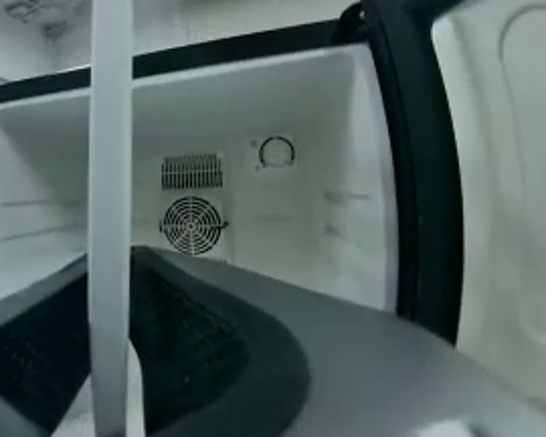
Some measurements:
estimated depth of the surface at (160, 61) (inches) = 8
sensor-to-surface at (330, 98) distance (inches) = 12
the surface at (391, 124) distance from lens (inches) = 9
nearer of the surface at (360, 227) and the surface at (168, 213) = surface at (360, 227)
